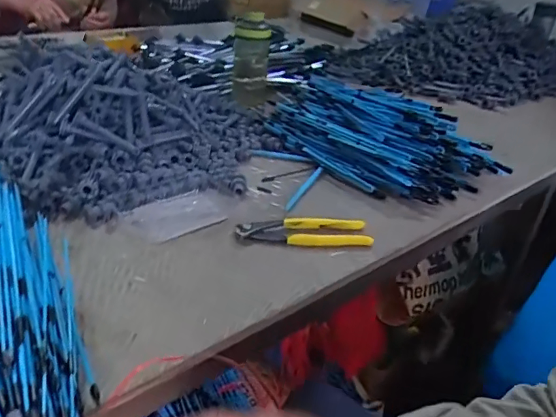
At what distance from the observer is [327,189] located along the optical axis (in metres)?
0.681

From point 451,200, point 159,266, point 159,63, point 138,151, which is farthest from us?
point 159,63

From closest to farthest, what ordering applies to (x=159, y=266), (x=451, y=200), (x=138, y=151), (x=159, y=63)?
1. (x=159, y=266)
2. (x=138, y=151)
3. (x=451, y=200)
4. (x=159, y=63)

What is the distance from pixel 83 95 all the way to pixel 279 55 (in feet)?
1.667

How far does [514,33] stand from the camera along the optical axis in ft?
4.404

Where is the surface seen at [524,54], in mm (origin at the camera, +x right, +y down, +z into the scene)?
(659, -411, 1297)

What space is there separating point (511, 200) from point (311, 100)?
1.201 ft

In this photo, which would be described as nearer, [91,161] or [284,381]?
[91,161]

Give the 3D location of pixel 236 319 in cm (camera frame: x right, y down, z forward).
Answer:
(-4.0, 10.8, 45.6)

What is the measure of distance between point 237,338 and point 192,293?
7.4cm

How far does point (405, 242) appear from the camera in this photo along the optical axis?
60.3cm

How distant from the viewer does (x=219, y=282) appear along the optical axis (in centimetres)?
50.3

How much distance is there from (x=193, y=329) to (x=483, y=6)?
1310 mm

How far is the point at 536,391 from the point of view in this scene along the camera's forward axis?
37.3 centimetres

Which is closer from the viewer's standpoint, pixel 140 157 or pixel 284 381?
pixel 140 157

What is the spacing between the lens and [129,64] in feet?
2.326

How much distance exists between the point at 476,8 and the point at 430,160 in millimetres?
884

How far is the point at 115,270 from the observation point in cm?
50.5

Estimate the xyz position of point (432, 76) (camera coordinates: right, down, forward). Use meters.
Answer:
(0.369, -0.318, 1.153)

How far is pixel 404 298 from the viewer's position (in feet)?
2.930

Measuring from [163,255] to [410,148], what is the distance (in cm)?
39.2

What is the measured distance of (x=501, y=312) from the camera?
1.232m
